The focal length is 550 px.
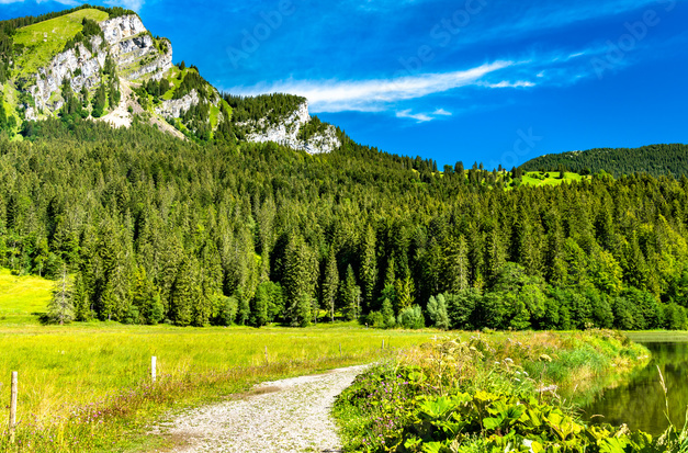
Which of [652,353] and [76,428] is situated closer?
[76,428]

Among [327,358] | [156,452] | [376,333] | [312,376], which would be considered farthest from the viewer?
[376,333]

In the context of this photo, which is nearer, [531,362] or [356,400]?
[356,400]

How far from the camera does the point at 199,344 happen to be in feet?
146

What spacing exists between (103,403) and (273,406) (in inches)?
201

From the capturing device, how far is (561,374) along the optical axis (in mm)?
29237

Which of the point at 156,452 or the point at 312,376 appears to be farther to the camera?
the point at 312,376

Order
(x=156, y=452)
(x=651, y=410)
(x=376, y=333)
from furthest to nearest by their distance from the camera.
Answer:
(x=376, y=333) → (x=651, y=410) → (x=156, y=452)

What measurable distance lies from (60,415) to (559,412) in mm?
11168

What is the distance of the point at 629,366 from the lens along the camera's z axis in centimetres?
3769

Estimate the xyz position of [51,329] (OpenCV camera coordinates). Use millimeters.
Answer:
(-39921, 14245, 76236)

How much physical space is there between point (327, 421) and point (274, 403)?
12.8 feet

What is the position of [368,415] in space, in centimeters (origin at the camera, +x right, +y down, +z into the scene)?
(68, 527, 1535)

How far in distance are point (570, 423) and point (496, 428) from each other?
4.55 ft

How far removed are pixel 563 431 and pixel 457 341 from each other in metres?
10.9

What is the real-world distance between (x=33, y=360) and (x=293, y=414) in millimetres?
20344

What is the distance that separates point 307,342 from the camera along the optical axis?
53620 mm

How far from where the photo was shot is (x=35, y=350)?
35714 mm

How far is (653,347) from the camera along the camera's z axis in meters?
57.2

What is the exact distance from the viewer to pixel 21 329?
7384 centimetres

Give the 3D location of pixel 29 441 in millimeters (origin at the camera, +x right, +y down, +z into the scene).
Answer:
(-6312, 4342, 11242)

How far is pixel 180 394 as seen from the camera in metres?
19.3

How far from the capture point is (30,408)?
1456 cm
